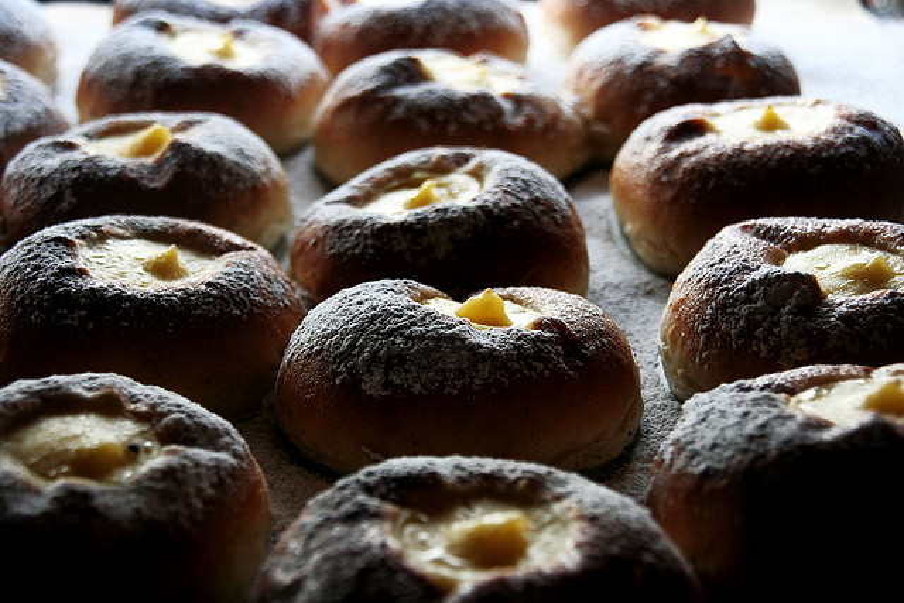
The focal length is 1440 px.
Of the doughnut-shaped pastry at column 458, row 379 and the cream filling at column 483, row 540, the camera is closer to the cream filling.
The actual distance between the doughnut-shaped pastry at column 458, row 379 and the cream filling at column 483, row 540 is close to 8.1 cm.
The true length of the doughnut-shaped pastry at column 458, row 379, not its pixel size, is 10.0 cm.
